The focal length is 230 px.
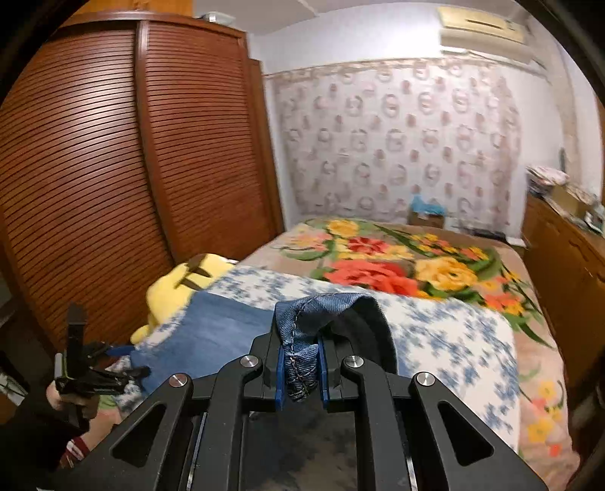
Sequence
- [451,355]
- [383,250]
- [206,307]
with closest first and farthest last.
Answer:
[451,355] → [206,307] → [383,250]

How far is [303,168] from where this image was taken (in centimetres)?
221.3

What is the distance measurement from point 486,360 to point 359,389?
1.285 ft

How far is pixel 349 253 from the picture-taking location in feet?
3.951

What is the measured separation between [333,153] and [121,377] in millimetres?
2165

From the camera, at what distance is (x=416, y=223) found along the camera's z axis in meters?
1.709

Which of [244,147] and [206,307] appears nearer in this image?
[206,307]

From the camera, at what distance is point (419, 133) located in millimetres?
1559

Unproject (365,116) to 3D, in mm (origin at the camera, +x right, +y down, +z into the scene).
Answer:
(561, -1212, 1693)

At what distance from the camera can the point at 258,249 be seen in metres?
1.406

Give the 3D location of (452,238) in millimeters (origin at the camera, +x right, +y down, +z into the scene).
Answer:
(910, -125, 1198)

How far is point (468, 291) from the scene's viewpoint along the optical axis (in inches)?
31.64

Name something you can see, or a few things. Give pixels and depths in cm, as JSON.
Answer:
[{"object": "jeans", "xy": [303, 340], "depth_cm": 10.0}, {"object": "floral bedspread", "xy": [397, 264], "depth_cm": 105.3}]

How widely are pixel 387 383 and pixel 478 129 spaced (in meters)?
2.117

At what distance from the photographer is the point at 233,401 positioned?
2.40 inches

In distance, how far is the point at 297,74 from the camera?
1.719 m

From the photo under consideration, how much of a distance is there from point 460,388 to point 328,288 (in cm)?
35.0

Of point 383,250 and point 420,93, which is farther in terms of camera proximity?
point 420,93
